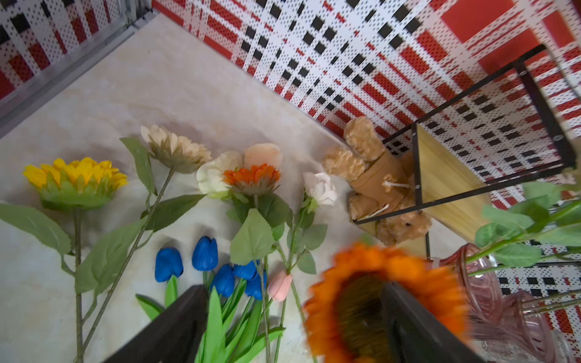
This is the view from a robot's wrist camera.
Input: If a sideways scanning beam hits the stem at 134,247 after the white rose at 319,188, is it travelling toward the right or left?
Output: left
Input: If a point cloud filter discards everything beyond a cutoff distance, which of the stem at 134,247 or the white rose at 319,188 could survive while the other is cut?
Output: the stem
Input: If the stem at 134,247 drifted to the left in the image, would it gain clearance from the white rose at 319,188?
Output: yes
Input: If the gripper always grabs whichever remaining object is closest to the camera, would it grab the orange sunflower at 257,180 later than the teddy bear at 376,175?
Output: no
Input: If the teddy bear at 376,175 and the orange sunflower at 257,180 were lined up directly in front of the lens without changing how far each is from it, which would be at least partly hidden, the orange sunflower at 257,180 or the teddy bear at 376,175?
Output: the teddy bear
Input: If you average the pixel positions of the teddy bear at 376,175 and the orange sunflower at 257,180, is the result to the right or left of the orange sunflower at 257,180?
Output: right
